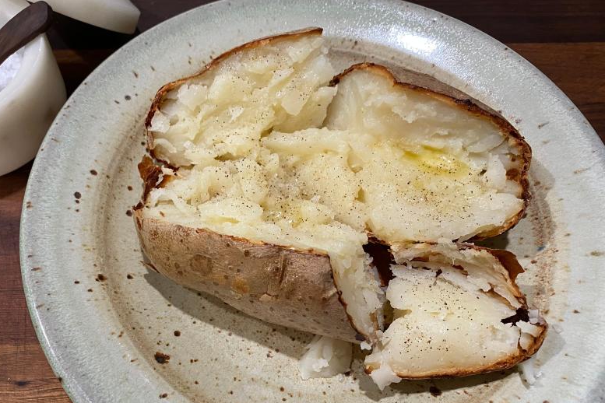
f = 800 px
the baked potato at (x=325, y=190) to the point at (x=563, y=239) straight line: 106 millimeters.
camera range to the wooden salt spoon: 379 millimeters.
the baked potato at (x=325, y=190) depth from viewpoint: 335 millimeters.
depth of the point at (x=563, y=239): 344 millimeters.
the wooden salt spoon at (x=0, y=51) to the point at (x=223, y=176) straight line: 133 millimeters.
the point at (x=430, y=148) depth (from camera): 341 millimeters.
